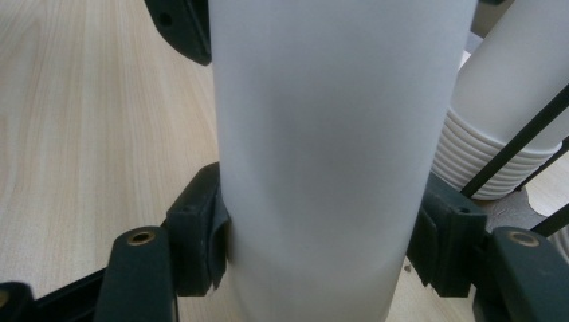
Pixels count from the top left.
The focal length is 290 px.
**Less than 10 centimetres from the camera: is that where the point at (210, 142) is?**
no

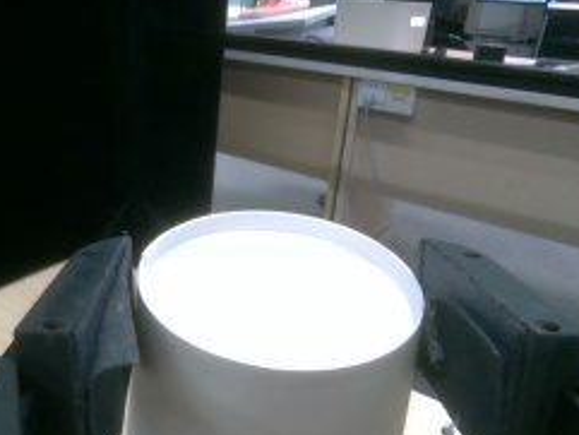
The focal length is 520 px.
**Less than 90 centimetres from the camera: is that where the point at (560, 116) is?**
no

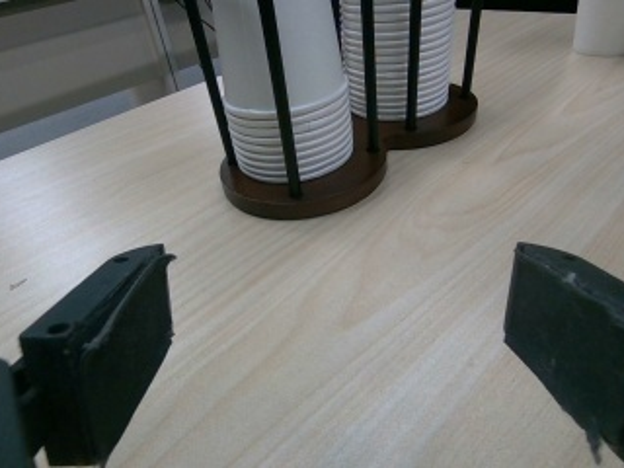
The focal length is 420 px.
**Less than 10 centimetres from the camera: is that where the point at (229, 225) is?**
no

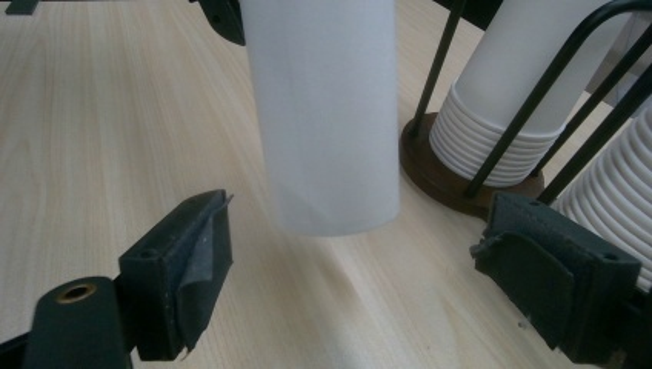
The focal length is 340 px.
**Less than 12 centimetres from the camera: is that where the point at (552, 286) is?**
yes

